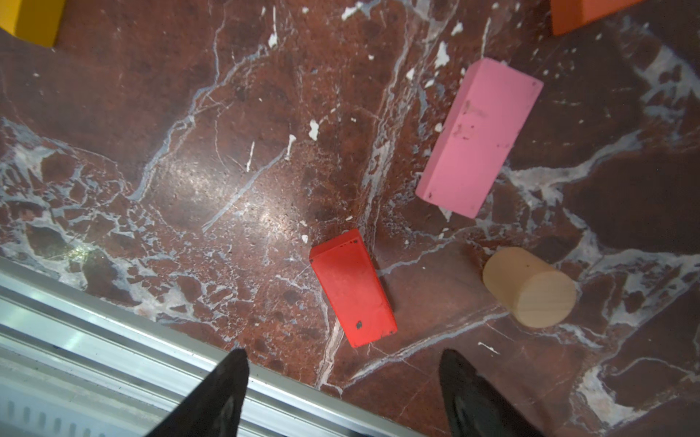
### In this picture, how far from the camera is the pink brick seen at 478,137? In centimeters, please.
Around 11.0 cm

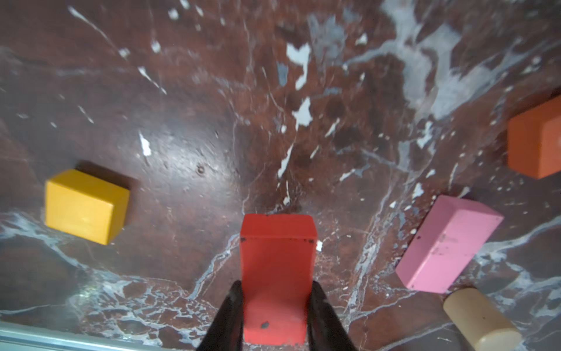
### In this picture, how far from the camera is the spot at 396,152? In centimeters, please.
Around 10.8 cm

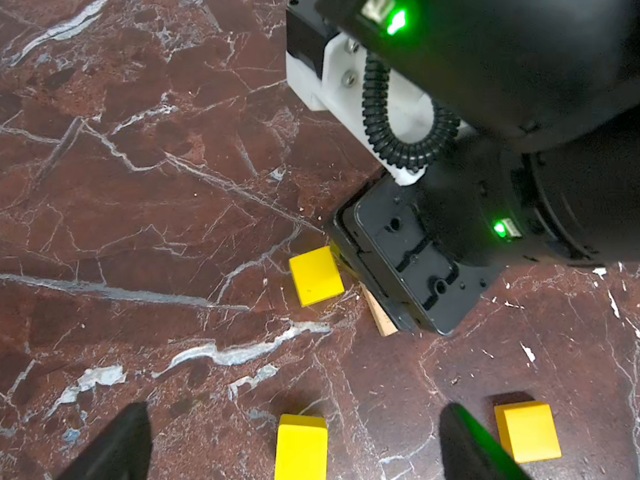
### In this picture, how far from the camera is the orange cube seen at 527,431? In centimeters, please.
Around 26.1 cm

